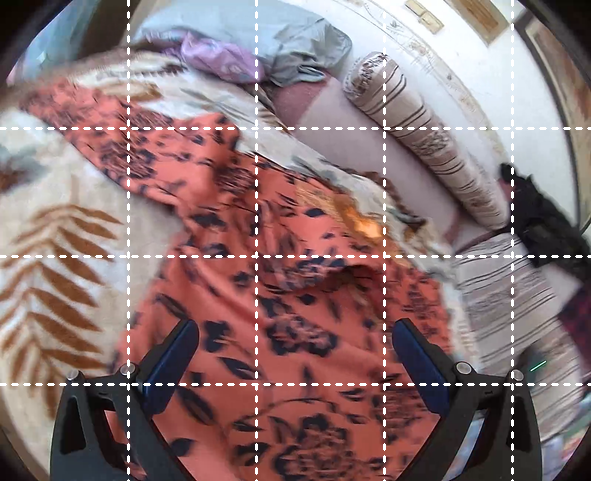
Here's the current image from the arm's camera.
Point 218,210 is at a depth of 18.3 cm.
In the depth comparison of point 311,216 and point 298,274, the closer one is point 298,274.
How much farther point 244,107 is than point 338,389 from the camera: 25.7 cm.
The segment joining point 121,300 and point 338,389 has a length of 17.8 cm.
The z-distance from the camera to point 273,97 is 49.6 cm.
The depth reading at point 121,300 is 11.4 cm.
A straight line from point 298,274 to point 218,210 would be 9.3 cm long.
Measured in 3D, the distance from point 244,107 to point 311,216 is 34.1 cm.
